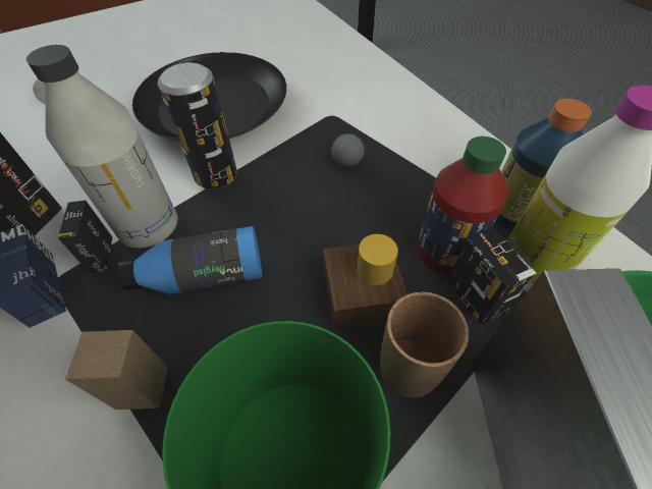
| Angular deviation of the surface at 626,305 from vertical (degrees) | 90 |
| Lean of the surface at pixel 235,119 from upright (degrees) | 90 |
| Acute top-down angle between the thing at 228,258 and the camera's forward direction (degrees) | 79 |
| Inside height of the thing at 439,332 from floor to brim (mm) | 79 |
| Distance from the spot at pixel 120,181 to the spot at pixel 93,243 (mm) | 79 |
